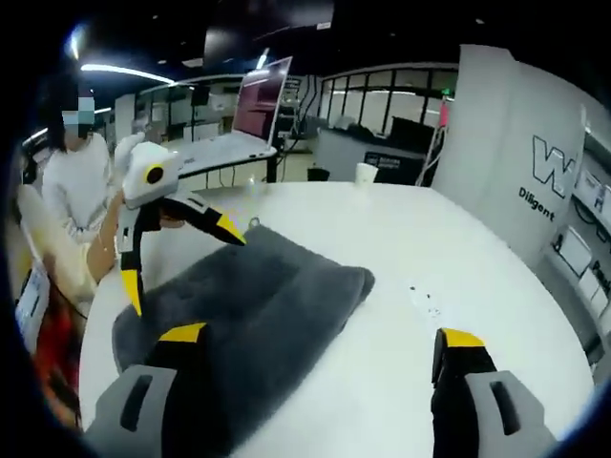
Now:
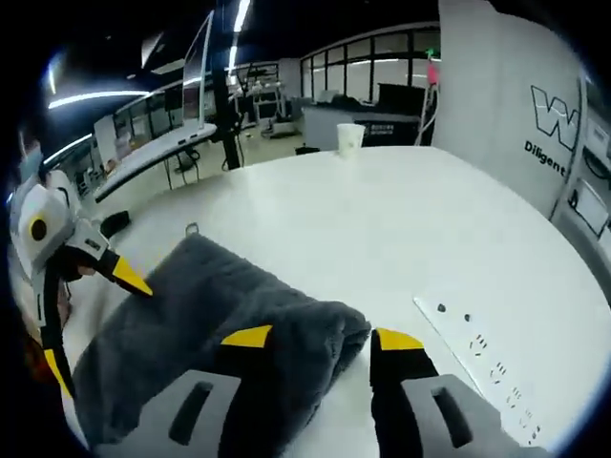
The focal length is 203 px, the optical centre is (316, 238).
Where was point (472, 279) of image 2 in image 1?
[435, 278]
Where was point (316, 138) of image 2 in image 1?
[327, 162]
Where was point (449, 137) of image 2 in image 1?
[449, 178]
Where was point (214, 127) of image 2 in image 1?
[275, 150]
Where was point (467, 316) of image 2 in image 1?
[429, 296]
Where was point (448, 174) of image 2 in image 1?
[435, 212]
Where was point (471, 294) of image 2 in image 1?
[433, 286]
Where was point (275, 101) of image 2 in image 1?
[292, 117]
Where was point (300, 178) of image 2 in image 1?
[327, 201]
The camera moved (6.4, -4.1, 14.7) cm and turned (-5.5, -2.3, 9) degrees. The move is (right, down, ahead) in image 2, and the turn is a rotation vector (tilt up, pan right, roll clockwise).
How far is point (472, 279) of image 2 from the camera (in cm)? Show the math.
Match in image 1: (435, 278)
Lens distortion: too large to triangulate
Estimated depth: about 19.0 cm
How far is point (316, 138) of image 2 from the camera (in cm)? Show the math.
Match in image 1: (327, 162)
Lens distortion: too large to triangulate
Estimated depth: about 222.8 cm
